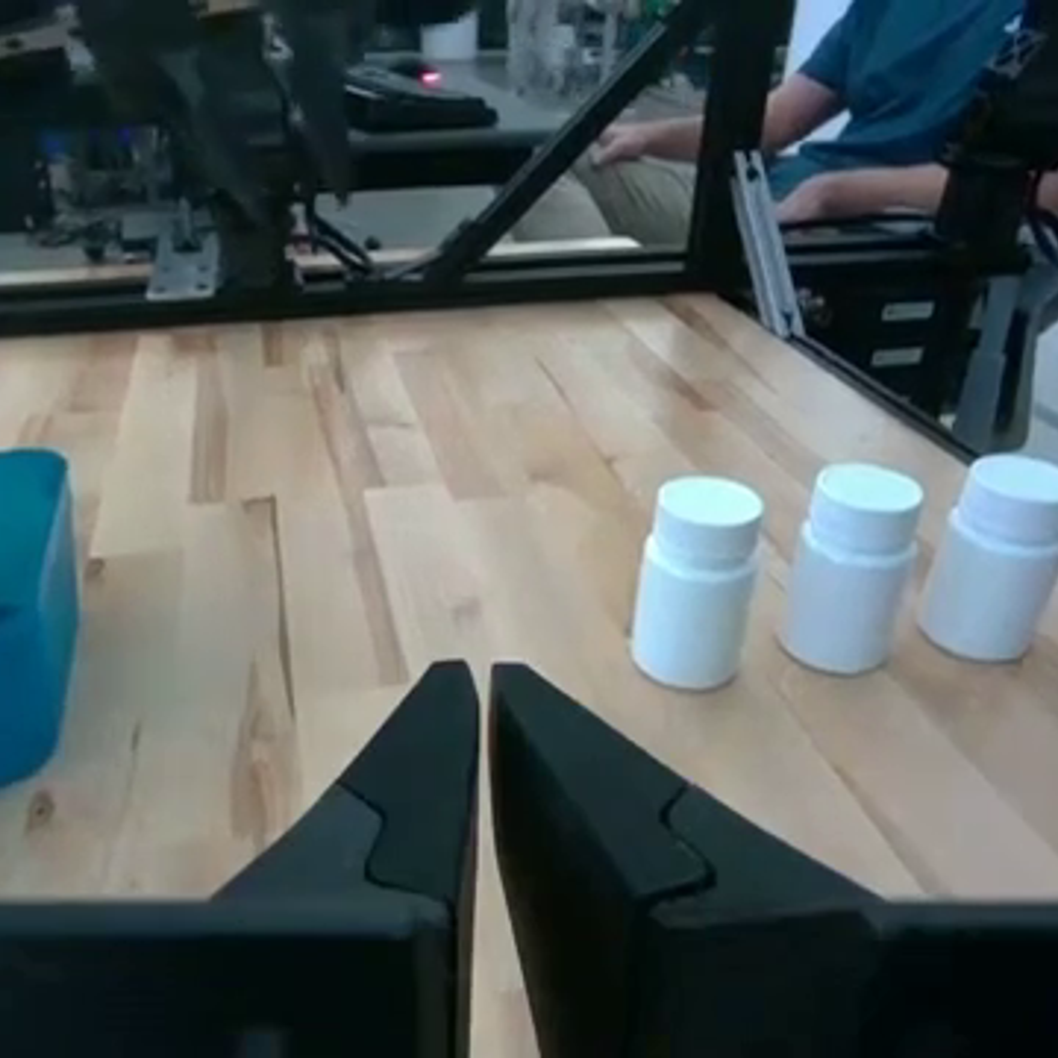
Determine the physical width of the round cap located at x=712, y=509. Report lengths in millimetres. 34 mm
How far from the camera would you say the round cap located at x=712, y=509 is, in millimetres? 325 mm
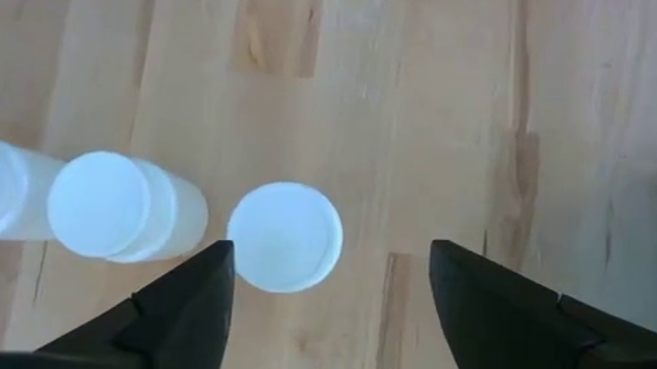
How far from the camera would you say the round cap located at x=285, y=225 is, in millimetres? 145 mm
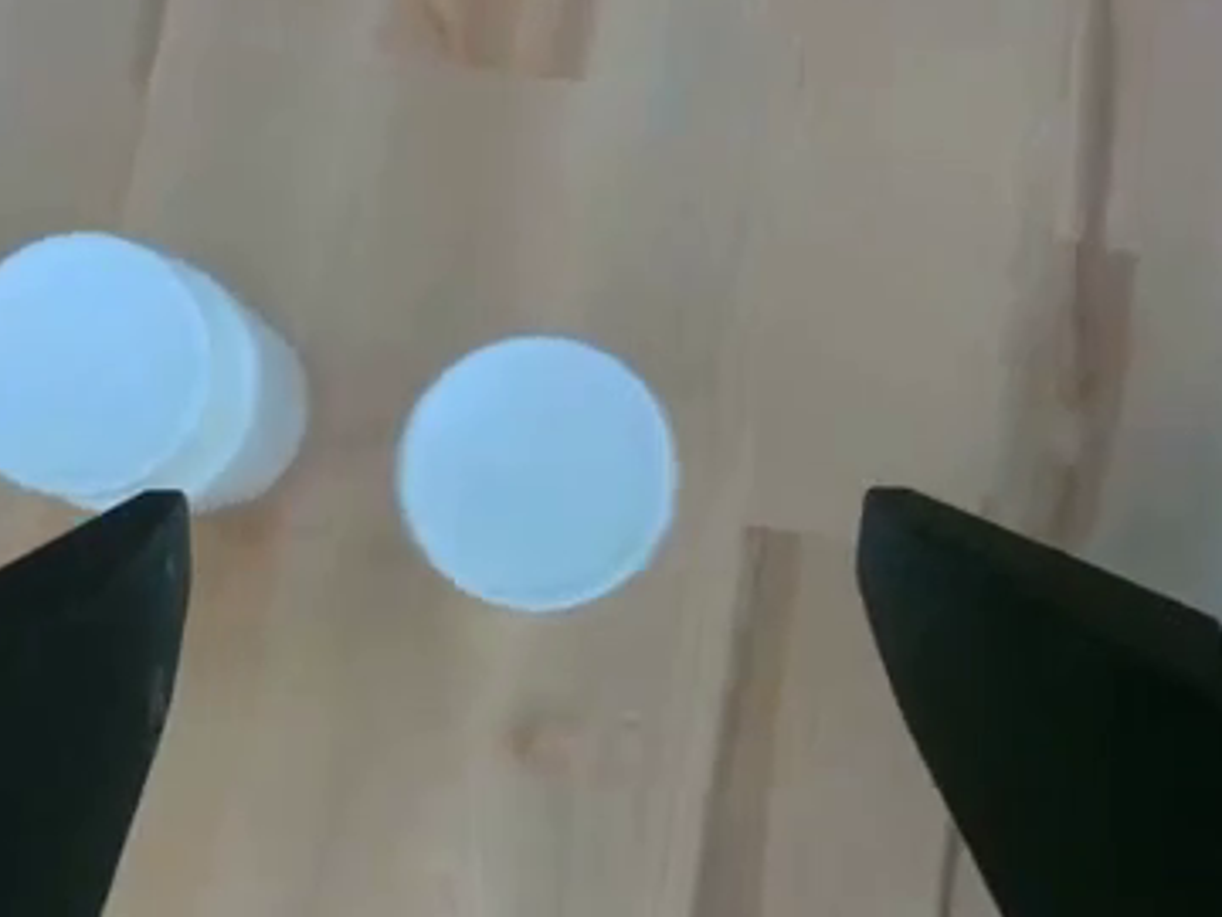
How far from the camera would you say the round cap located at x=534, y=473 is, in millimetres? 144 mm
